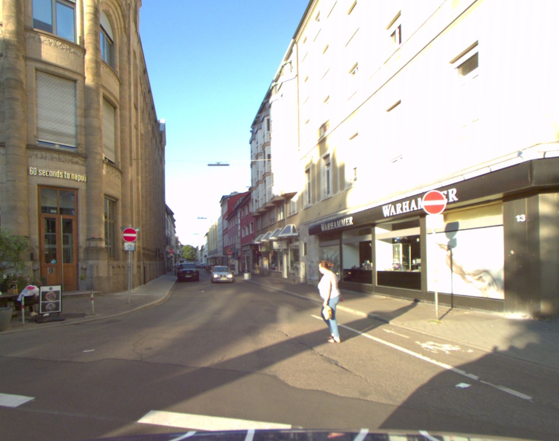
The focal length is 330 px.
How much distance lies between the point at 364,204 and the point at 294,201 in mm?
10994

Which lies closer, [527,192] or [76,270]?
[527,192]

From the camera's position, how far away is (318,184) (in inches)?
844

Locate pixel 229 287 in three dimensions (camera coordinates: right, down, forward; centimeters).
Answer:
(-353, 461, 2243)

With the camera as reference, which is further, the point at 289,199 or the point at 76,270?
the point at 289,199

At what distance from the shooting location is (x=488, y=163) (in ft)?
31.6

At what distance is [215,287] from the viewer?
22242 millimetres

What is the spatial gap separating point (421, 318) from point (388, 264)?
513cm

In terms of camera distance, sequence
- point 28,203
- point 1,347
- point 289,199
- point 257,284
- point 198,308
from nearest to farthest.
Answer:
point 1,347
point 198,308
point 28,203
point 257,284
point 289,199

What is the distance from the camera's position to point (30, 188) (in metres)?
14.7

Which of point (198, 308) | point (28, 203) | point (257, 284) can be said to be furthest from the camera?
point (257, 284)

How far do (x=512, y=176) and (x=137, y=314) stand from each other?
11.9 meters

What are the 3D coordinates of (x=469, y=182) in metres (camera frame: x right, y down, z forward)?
(5.31, -1.00, 10.22)

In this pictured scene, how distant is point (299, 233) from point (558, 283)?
17474 millimetres

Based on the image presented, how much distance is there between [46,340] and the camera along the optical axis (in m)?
7.36

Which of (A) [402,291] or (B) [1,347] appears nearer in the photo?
(B) [1,347]

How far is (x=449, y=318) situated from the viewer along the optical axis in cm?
967

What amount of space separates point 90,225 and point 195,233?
53.1m

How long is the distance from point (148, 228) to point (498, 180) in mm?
27724

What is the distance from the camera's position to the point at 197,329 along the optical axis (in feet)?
27.9

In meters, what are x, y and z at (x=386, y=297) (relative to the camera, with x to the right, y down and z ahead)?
(4.26, 3.19, 13.73)

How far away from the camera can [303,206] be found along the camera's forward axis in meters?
24.1

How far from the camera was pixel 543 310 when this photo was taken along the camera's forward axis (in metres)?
7.98
